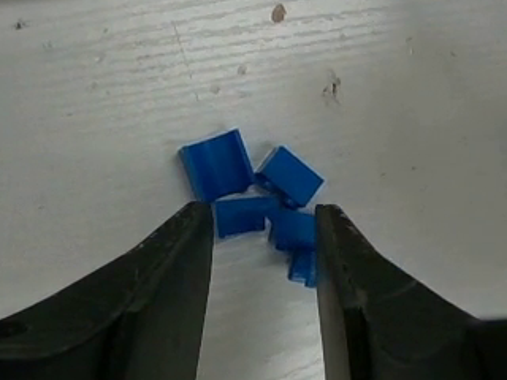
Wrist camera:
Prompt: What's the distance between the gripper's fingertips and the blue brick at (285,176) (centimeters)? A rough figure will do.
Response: 2 cm.

